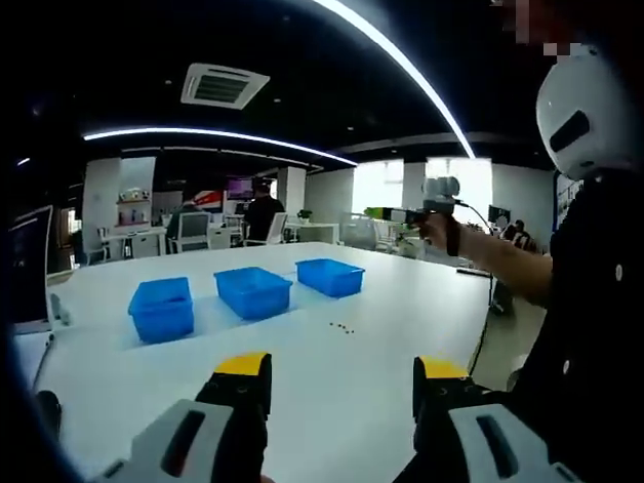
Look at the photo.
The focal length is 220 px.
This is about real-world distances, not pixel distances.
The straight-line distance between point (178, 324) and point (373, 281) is 53.2 centimetres.
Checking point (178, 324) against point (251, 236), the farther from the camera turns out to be point (251, 236).
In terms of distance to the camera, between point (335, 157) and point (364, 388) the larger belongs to point (335, 157).
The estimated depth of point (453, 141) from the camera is 288.0 centimetres.
